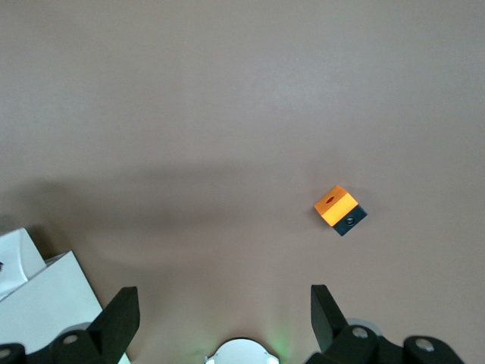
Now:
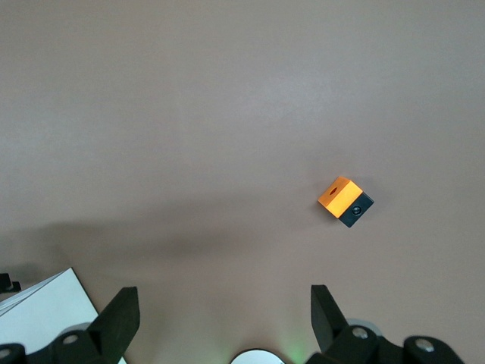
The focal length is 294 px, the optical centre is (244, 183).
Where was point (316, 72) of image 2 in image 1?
[325, 83]
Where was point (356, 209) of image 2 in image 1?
[350, 220]
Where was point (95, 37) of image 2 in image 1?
[109, 26]
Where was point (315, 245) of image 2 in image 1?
[307, 247]
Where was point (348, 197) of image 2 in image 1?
[343, 208]
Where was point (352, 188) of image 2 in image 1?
[348, 199]
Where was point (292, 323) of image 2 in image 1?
[278, 317]
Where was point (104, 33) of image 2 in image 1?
[118, 23]
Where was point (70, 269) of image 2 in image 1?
[70, 252]
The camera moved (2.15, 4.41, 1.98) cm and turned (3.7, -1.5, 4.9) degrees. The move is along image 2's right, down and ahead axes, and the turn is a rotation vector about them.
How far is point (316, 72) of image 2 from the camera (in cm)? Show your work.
Match in image 1: (325, 83)
Lens distortion: small
Without the rotation = (325, 83) rotated by (-3.7, 1.5, -4.9) degrees = (324, 96)
Shift in y = 96 - 72 = 24 px
Pixels from centre = 96 - 183 = -87 px
Depth = (focal length * move down - pixels from centre * move ahead) / shift = (294 * 4.41 - (-87) * 1.98) / 24 = (1296.54 - (-172.26)) / 24 = 1468.8 / 24 = 61.2 cm
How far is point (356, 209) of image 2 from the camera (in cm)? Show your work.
Match in image 1: (350, 220)
Lens distortion: small
Without the rotation = (350, 220) rotated by (-3.7, 1.5, -4.9) degrees = (363, 230)
Shift in y = 230 - 209 = 21 px
Pixels from centre = 230 - 183 = 47 px
Depth = (focal length * move down - pixels from centre * move ahead) / shift = (294 * 4.41 - 47 * 1.98) / 21 = (1296.54 - 93.06) / 21 = 1203.48 / 21 = 57.3 cm
